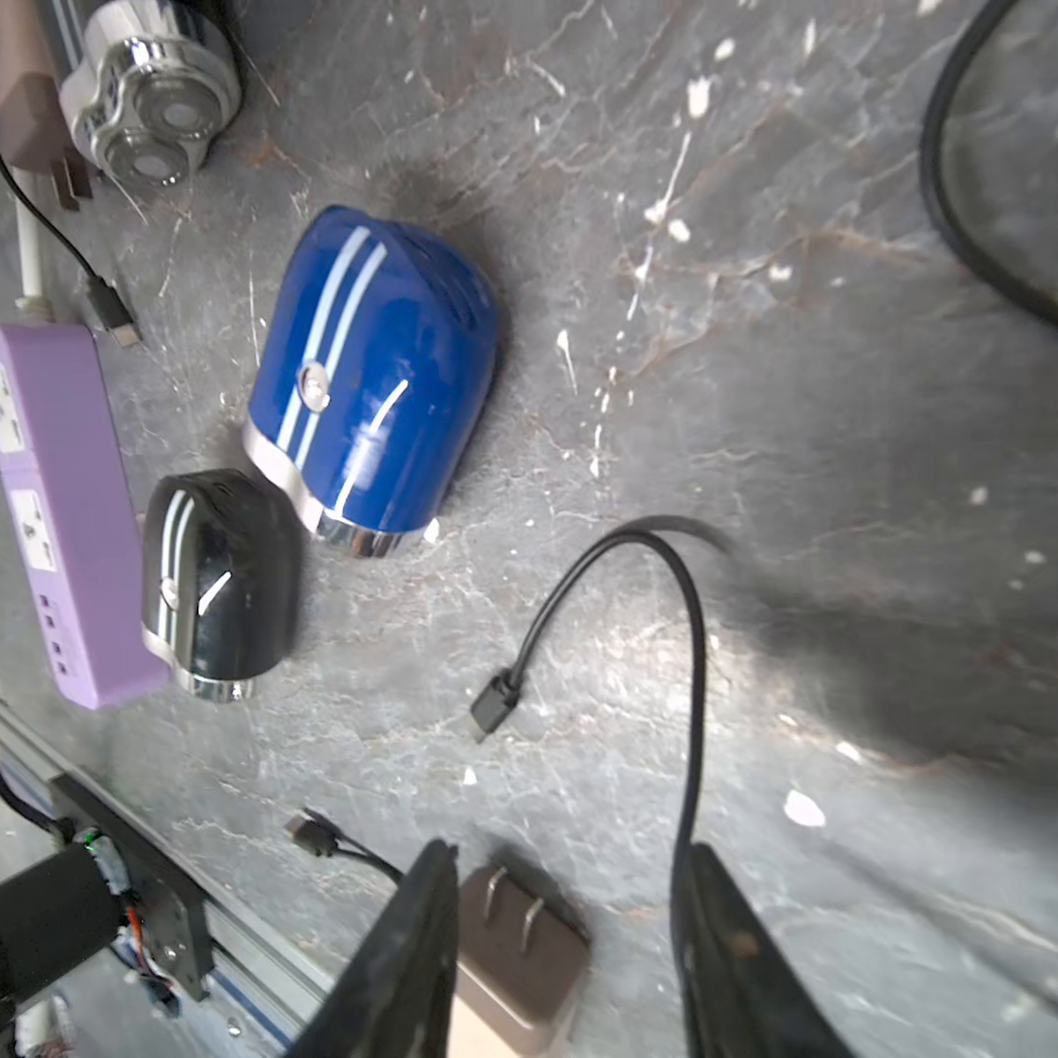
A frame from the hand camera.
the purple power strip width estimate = 5 cm.
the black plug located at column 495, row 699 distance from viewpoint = 16 cm.
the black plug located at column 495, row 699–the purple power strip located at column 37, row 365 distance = 24 cm.
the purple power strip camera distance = 25 cm.
